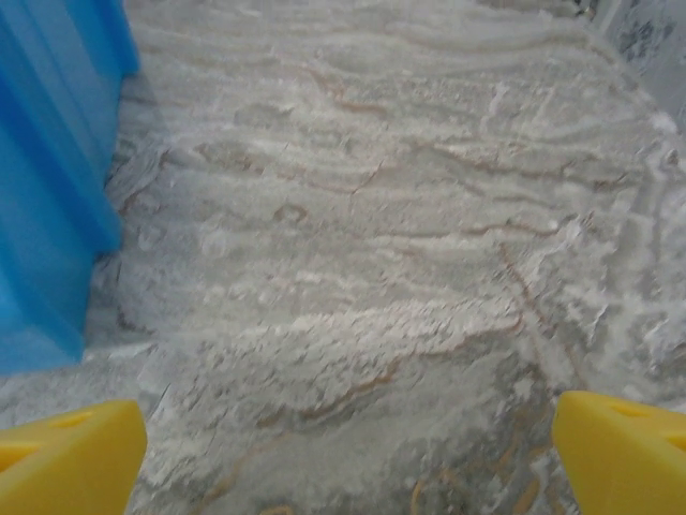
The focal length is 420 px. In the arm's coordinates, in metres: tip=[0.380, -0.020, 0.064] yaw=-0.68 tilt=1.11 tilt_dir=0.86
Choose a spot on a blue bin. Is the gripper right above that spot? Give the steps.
Blue bin: pixel (68, 50)
Where the gripper would land: (341, 466)
Error right in the image: about -0.114 m
Error up in the image: about 0.144 m
Image right, in the arm's axes = (cos(yaw), sin(yaw)) = (cos(-0.68), sin(-0.68)) = (0.778, -0.629)
Image up, in the arm's axes = (-sin(yaw), cos(yaw)) = (0.629, 0.778)
Move = error right * image right + error up * image up = -0.114 * (0.778, -0.629) + 0.144 * (0.629, 0.778) = (0.002, 0.184) m
Target = tip + move = (0.380, -0.020) + (0.002, 0.184) = (0.382, 0.164) m
Distance to move = sqrt(0.002^2 + 0.184^2) = 0.184 m
Lined up (within 0.02 m)? 0.184 >= 0.02, so no
